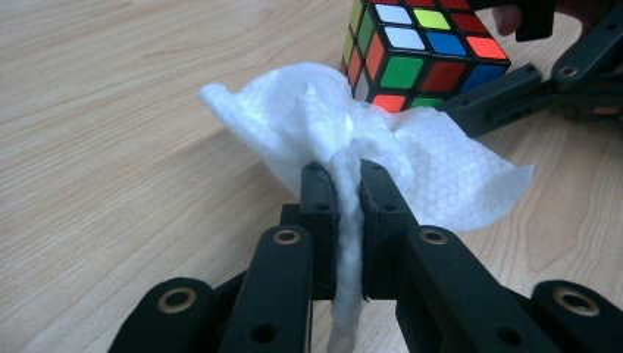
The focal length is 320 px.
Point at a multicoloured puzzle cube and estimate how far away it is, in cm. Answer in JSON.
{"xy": [422, 50], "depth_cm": 12.3}
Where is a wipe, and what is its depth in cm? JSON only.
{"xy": [294, 115], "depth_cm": 10.1}
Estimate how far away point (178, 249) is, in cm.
12.2
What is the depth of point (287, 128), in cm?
10.1
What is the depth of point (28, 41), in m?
0.178
